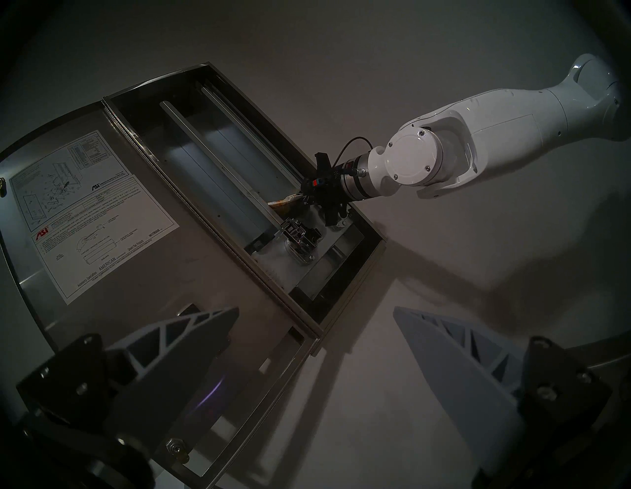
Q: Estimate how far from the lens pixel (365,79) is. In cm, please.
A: 65.1 cm
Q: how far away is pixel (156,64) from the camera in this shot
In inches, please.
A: 22.3 in
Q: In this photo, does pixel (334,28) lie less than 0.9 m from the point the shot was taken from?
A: Yes
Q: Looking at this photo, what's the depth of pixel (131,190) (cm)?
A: 37.9 cm
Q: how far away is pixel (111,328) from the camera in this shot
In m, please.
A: 0.285 m
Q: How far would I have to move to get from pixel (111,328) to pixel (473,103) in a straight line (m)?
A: 0.548 m
